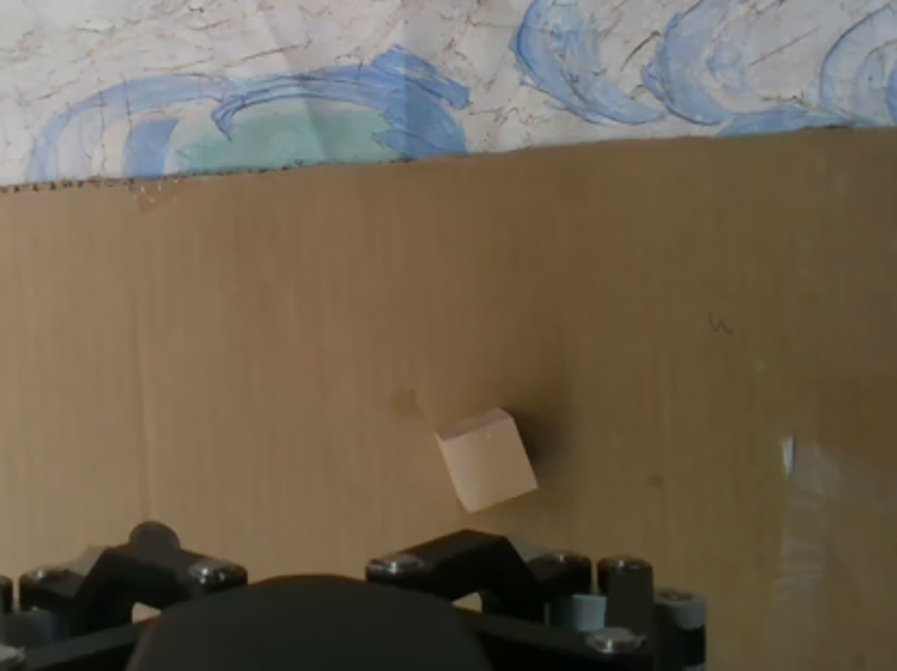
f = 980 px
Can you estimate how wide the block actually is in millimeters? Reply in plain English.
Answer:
It measures about 30 millimeters.
